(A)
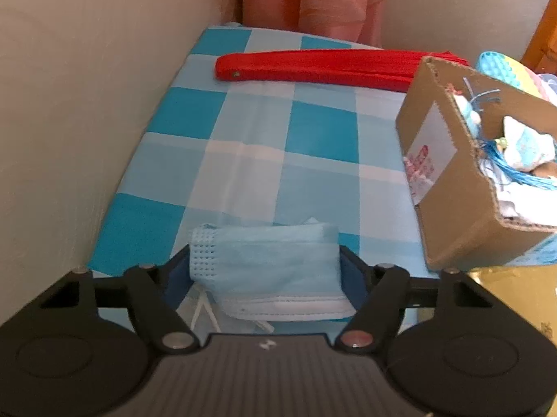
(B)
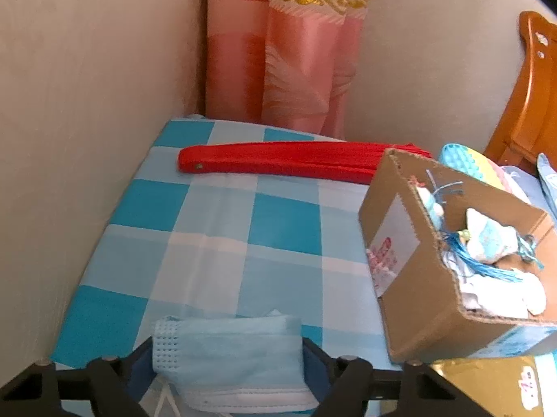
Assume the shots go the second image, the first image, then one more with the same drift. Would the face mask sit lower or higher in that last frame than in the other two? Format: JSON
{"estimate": "higher"}
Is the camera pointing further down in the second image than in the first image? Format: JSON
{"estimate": "no"}
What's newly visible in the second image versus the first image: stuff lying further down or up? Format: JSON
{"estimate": "up"}
